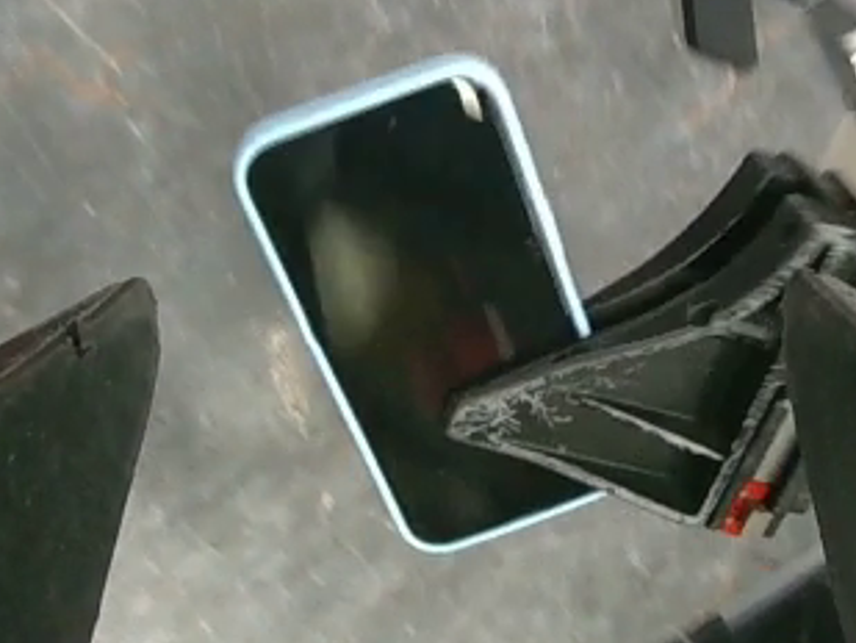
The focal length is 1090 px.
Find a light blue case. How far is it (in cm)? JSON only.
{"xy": [383, 90], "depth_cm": 28.2}
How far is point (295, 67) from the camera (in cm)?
47.6
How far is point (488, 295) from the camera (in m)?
0.309
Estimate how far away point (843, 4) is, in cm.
30.4
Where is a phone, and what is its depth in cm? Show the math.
Position in the image: (394, 200)
Edges: (311, 353), (566, 261)
Size in pixels = √((566 - 311)² + (353 - 261)²) = 271 px
True size ≈ 7.6 cm
Distance from the camera = focal length · true size / size in pixels = 1090 · 7.6 / 271 = 30.6 cm
